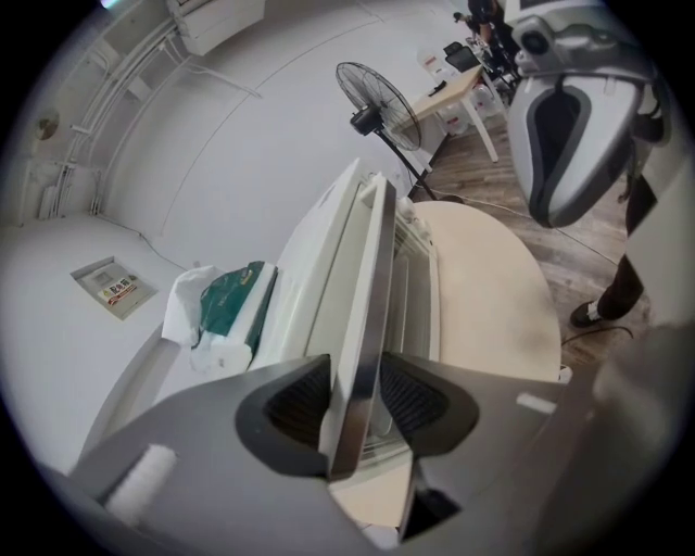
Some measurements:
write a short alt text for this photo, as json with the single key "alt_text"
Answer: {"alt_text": "fisheye view from a gripper holding the edge of a white door-like panel beside a round table in a white-walled room"}
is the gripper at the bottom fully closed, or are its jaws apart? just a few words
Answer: apart, with something between them
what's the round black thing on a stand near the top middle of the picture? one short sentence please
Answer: it's an electric fan with a wire cage.
is the spot at pixel <279, 180> nearer to camera compared to the spot at pixel <228, 328>
Answer: no
